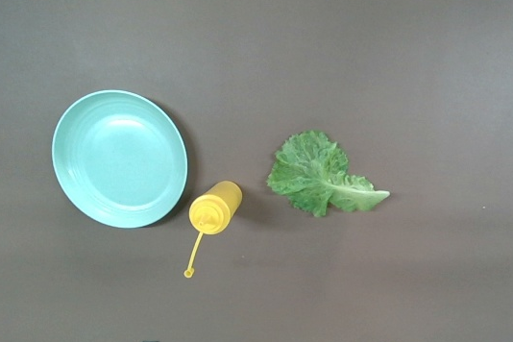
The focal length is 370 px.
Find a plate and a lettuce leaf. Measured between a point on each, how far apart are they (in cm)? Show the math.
Plate: pixel (118, 151), depth ~ 55.3 cm
Lettuce leaf: pixel (310, 167), depth ~ 54.1 cm
Offset in the image plane ~ 28.8 cm
Depth offset = 55.3 - 54.1 = 1.2 cm
Total distance = sqrt(offset in the image plane**2 + depth offset**2) = sqrt(28.8**2 + 1.2**2) = 28.8 cm
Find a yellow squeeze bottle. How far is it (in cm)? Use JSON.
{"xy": [212, 210], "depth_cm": 42.2}
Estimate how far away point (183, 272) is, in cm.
60.3
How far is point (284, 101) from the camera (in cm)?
53.7
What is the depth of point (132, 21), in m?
0.515
